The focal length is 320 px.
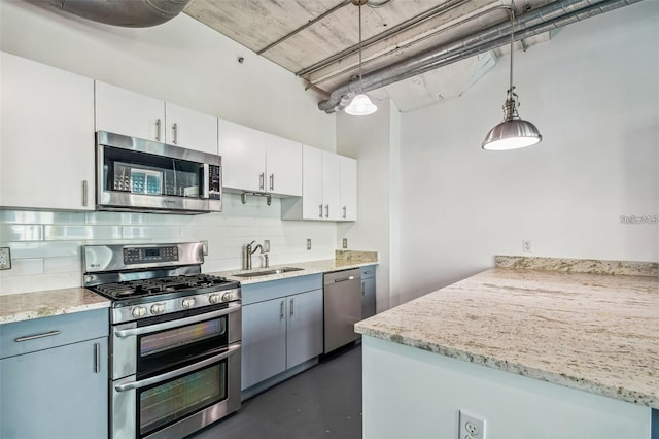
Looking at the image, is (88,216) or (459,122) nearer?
(88,216)

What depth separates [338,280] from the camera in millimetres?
3232

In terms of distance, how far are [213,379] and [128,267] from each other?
38.4 inches

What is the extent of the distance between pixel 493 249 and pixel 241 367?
2594mm

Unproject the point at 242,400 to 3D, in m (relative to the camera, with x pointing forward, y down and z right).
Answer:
(2.43, 1.38, -0.67)

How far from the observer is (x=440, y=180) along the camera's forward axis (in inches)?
141

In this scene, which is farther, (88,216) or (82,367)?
(88,216)

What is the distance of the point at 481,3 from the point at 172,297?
9.99ft

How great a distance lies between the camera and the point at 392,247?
12.2 feet

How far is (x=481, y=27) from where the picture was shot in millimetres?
2705

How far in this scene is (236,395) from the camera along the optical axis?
224cm

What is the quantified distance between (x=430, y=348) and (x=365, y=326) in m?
0.26

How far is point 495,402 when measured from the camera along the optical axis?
954mm

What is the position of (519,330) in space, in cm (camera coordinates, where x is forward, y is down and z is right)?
(117, 41, 70)

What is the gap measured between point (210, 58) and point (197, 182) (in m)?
1.29

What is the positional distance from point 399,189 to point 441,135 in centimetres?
76

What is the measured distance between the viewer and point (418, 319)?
1.28m

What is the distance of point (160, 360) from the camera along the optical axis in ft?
6.08

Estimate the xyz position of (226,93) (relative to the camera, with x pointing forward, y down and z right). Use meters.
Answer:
(2.99, -1.19, -0.97)

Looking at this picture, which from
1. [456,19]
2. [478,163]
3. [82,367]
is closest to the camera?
[82,367]

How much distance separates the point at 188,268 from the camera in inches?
101

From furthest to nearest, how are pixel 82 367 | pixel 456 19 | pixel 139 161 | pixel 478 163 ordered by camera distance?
pixel 478 163
pixel 456 19
pixel 139 161
pixel 82 367

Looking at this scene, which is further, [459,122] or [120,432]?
[459,122]
